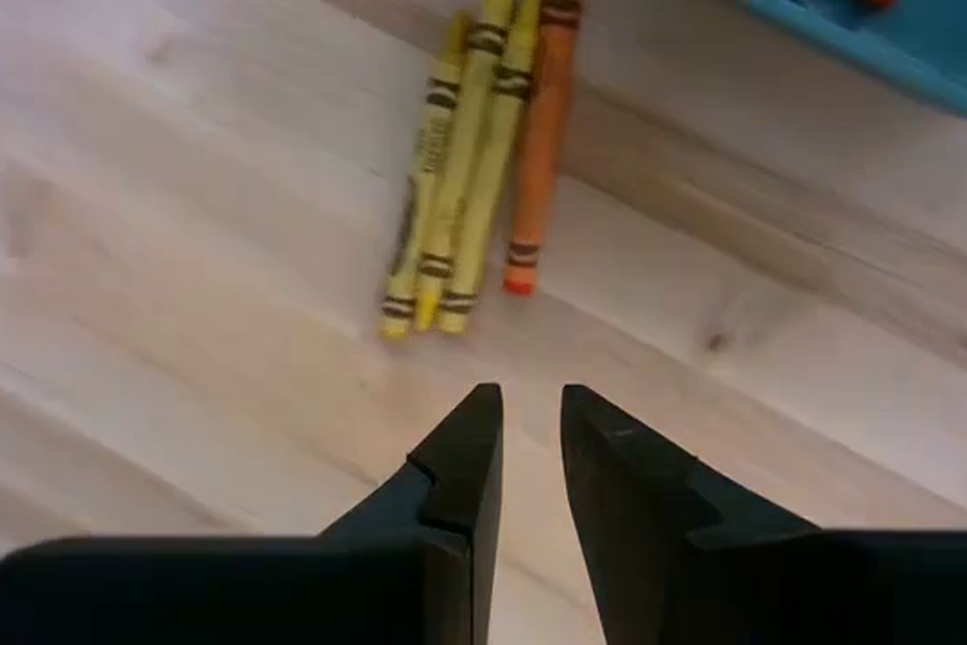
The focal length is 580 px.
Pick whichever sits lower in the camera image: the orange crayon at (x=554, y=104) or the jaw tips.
The jaw tips
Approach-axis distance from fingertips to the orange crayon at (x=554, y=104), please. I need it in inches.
Around 2.6 in
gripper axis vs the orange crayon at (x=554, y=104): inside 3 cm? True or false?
False
